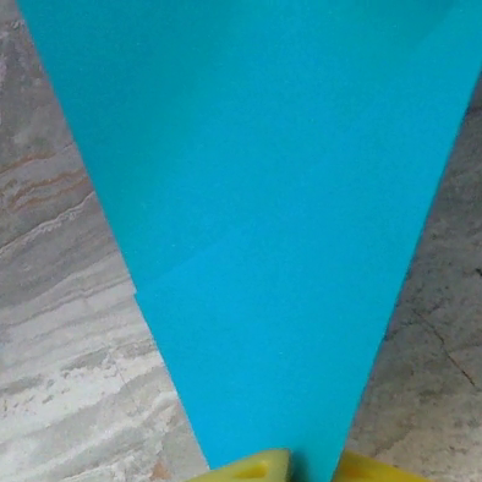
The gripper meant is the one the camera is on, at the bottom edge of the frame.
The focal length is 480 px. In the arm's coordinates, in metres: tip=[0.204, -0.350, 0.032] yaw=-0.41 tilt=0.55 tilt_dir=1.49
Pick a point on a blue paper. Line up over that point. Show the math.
Blue paper: at (266, 141)
Going straight down, the gripper lands at: (314, 455)
Offset right in the picture ≈ -0.010 m
Offset up in the picture ≈ 0.072 m
Picture right, in the arm's axes = (cos(yaw), sin(yaw)) = (cos(-0.41), sin(-0.41)) = (0.917, -0.399)
Picture up, in the arm's axes = (-sin(yaw), cos(yaw)) = (0.399, 0.917)
Move = offset right × picture right + offset up × picture up = -0.010 × (0.917, -0.399) + 0.072 × (0.399, 0.917) = (0.020, 0.070) m
Target = tip + move = (0.204, -0.350) + (0.020, 0.070) = (0.224, -0.280) m
Length of the move = √(0.020² + 0.070²) = 0.073 m
Lined up before moving (within 0.02 m)? 0.073 ≥ 0.02, so no
